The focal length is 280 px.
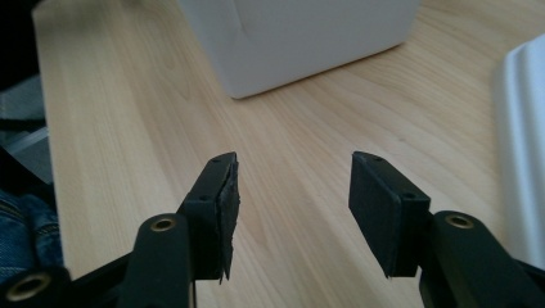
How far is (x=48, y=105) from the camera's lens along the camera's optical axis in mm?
267

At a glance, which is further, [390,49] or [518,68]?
[390,49]

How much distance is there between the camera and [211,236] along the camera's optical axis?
0.07 meters

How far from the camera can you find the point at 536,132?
15.4cm

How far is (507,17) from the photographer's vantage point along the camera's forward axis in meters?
0.22

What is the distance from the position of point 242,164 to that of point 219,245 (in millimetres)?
124

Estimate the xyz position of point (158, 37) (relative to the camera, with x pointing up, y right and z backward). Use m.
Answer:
(0.122, -0.119, -0.293)

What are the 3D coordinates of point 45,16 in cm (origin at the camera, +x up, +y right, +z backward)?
(18.0, -29.6, -36.3)

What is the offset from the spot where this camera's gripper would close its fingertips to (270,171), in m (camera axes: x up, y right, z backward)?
(-0.005, -0.010, -0.077)

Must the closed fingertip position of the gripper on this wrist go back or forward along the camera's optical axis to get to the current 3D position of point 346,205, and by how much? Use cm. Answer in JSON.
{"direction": "forward", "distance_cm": 5.6}

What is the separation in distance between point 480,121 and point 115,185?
0.26 m

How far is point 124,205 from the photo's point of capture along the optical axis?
7.68 inches

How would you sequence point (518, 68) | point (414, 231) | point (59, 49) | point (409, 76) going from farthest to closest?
point (59, 49), point (409, 76), point (518, 68), point (414, 231)

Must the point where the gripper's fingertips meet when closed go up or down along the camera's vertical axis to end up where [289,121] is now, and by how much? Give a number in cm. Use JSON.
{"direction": "up", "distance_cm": 3.1}

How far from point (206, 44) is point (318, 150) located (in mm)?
100

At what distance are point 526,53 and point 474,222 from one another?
175 millimetres

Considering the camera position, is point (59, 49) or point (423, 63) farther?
point (59, 49)

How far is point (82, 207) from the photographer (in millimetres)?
200

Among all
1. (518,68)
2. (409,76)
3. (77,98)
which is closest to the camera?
(518,68)

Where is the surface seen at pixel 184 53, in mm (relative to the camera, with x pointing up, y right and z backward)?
(98, -85, -272)

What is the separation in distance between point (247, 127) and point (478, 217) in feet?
0.51

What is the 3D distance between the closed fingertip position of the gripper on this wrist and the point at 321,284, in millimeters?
76

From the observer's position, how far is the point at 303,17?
173mm

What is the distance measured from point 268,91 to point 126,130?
0.12 metres

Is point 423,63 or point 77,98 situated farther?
point 77,98

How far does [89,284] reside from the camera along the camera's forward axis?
0.199 ft

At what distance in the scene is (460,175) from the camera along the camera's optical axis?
6.54 inches
